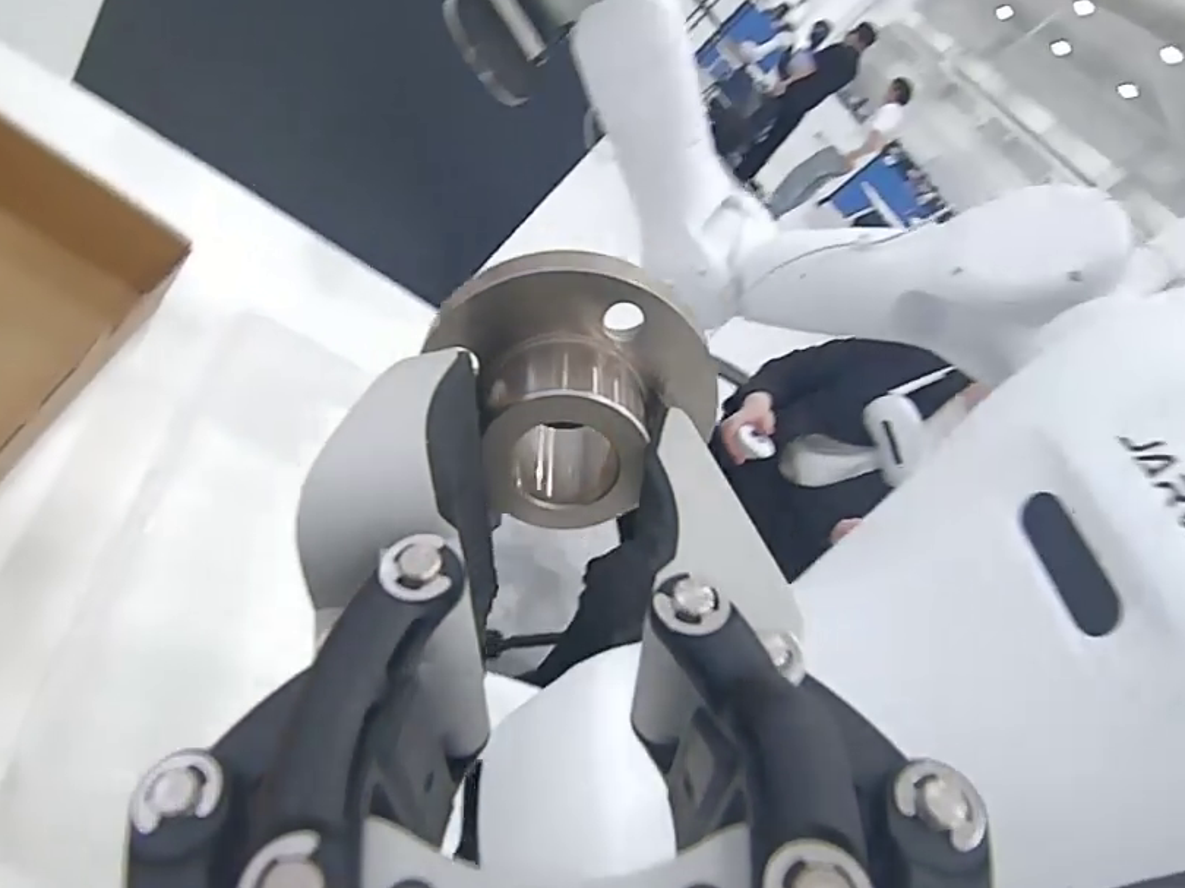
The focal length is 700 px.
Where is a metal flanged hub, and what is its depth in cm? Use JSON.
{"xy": [584, 353], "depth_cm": 12.5}
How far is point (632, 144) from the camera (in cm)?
57.8
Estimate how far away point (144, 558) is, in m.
0.414
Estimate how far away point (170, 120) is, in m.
1.200
